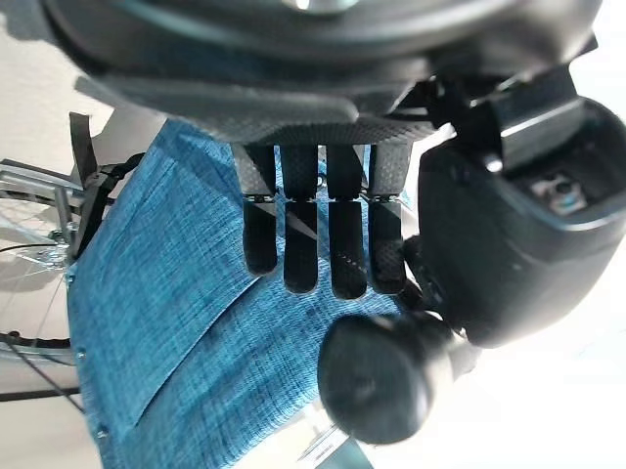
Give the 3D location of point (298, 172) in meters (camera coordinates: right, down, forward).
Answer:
(-0.013, -0.034, 0.137)

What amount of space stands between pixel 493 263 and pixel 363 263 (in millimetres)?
80

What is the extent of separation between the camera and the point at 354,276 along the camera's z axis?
140 mm

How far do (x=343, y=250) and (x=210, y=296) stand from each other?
0.216 m

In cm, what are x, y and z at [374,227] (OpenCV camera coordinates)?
(2.2, -0.9, 13.7)

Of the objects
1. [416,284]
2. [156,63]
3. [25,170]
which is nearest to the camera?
[156,63]

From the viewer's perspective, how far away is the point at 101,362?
1.289ft

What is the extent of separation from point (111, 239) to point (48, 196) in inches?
15.67

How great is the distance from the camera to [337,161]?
132mm

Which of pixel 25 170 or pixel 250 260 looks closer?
pixel 250 260

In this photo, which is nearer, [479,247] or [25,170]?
[479,247]

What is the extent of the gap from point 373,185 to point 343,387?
0.085m

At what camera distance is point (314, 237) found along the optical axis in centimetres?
14.6

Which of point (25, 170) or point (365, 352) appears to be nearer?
point (365, 352)

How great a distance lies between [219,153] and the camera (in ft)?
1.162

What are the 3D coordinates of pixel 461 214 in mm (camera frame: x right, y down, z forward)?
(29, -7, 65)

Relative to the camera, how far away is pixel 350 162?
13.1cm

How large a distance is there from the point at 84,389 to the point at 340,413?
479 millimetres

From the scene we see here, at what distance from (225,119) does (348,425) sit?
3.75 inches

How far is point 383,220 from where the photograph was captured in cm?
13.7

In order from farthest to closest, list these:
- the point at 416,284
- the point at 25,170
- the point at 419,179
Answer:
1. the point at 25,170
2. the point at 416,284
3. the point at 419,179

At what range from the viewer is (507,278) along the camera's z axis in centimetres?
6.2

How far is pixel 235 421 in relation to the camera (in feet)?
0.834
